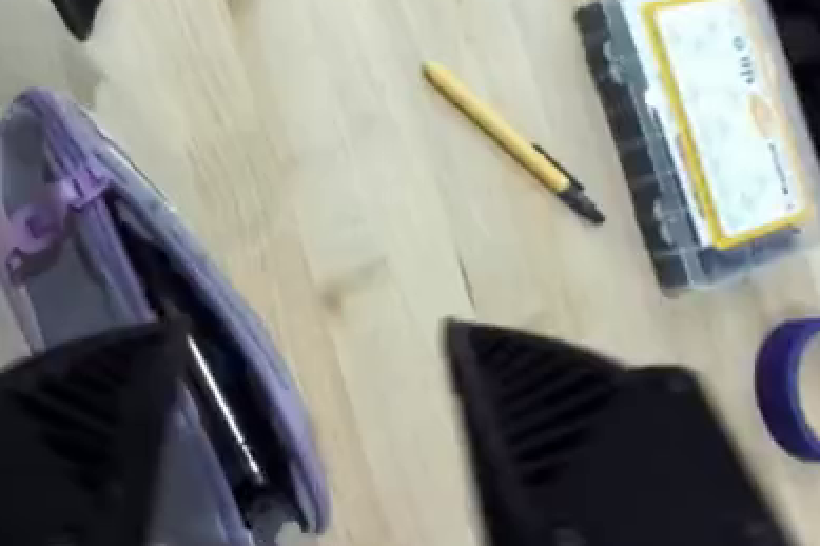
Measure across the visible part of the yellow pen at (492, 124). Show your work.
Real size: about 14.9 cm
Edge pixels: (423, 65), (604, 220)
Size in pixels = sqrt((604 - 423)^2 + (220 - 65)^2) = 238 px
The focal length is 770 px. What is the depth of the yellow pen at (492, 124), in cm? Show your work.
Depth = focal length * real size / size in pixels = 770 * 14.9 / 238 = 48.2 cm
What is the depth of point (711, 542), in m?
0.109
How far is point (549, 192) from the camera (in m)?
0.475
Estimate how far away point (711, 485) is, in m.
0.119
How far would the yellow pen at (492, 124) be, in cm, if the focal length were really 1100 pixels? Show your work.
Depth = focal length * real size / size in pixels = 1100 * 14.9 / 238 = 68.9 cm
